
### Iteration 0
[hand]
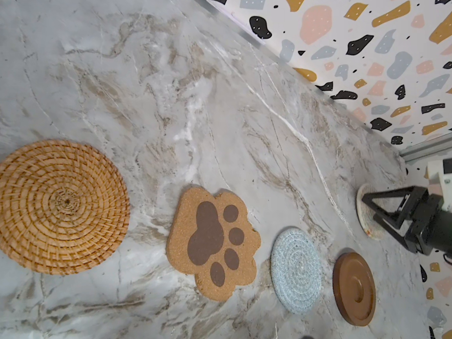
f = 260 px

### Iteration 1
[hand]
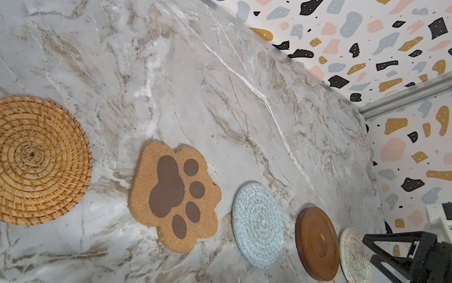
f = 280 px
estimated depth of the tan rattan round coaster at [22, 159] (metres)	0.211
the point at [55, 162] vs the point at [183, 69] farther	point at [183, 69]
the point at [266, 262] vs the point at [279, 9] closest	point at [266, 262]
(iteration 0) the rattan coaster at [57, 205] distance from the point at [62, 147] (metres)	0.048
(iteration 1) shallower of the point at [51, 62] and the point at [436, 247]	point at [51, 62]
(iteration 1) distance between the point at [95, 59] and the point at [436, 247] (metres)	0.509
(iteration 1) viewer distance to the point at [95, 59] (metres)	0.295
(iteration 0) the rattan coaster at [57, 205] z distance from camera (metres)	0.204
